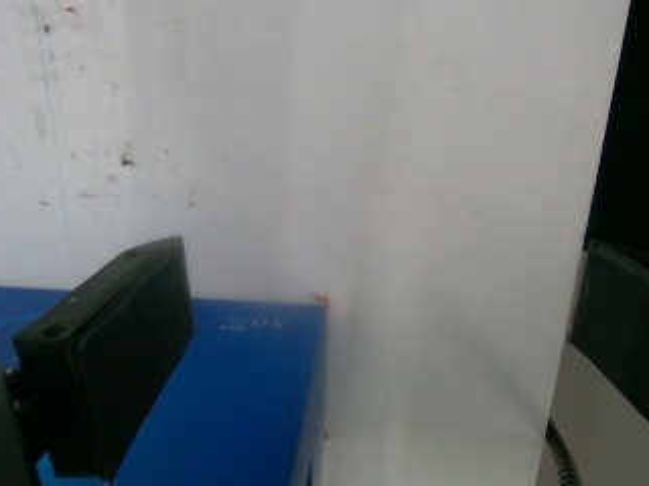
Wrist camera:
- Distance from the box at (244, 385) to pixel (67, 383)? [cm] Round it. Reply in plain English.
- The distance of pixel (67, 383) from the box at (244, 385) is about 13 centimeters.
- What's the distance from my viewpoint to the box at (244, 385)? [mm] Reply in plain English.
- The box at (244, 385) is at a depth of 183 millimeters.
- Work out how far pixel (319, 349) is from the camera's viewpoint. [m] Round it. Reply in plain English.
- Pixel (319, 349) appears at a camera distance of 0.22 meters.
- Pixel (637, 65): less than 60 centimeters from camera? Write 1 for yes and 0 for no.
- 1
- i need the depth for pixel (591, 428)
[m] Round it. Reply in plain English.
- The range from the camera to pixel (591, 428) is 1.00 meters.
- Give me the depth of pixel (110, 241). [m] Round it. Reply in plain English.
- From the lens, pixel (110, 241) is about 0.26 meters away.
